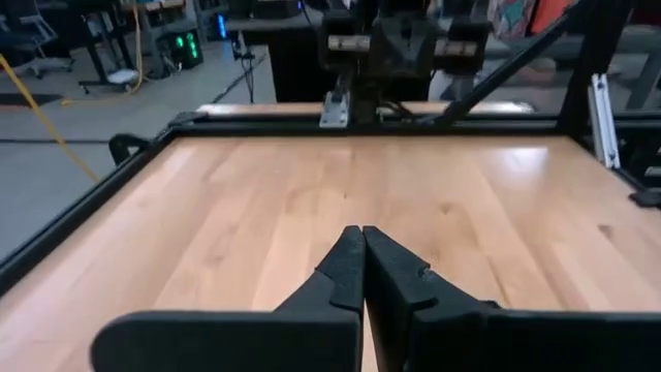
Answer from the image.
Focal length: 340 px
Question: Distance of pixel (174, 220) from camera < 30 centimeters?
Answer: no

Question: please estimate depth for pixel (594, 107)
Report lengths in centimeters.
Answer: 52.7 centimeters

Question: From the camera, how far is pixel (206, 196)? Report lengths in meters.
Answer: 0.480 meters

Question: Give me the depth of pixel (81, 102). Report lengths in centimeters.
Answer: 356.8 centimeters

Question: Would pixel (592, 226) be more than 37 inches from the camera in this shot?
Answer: no

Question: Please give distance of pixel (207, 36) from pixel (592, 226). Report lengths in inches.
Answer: 228.2 inches

